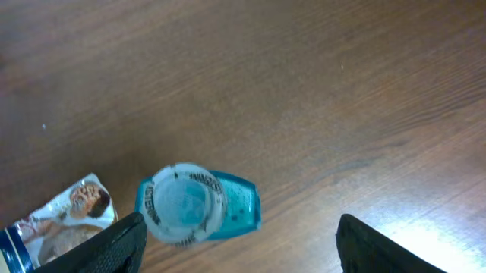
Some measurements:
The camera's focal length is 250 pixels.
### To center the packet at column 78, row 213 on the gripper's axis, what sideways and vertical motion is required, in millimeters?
Left by 153mm, down by 90mm

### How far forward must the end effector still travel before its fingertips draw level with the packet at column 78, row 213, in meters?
Roughly 0.105m

